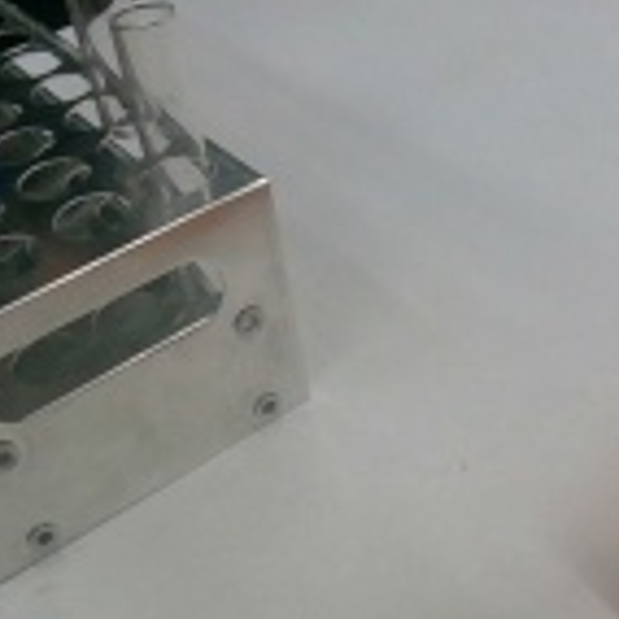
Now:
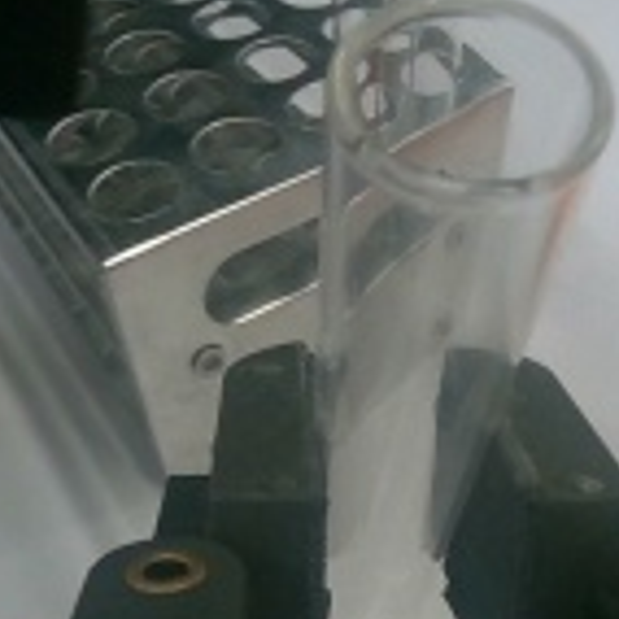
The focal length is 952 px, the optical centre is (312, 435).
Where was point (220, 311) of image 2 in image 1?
[4, 411]
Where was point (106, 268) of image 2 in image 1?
out of view
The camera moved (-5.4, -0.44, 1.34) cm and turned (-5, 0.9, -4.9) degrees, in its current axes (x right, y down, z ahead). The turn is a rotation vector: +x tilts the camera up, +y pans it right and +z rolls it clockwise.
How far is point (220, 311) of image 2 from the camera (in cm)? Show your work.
In image 1: (4, 411)
Lens distortion: small
Without the rotation = (4, 411) rotated by (5, -0.9, 4.9) degrees = (-8, 300)
Disparity in x = -8 - 220 = -228 px
Pixels from centre = -8 - 312 = -320 px
Depth = (focal length × move right - pixels from centre × move ahead) / disparity = (952 × (-5.4) - (-320) × 1.34) / (-228) = (-5140.8 - (-428.8)) / (-228) = -4712 / (-228) = 20.7 cm
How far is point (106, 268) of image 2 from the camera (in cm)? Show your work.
In image 1: out of view, so can't triangulate
Depth ≈ 17.9 cm
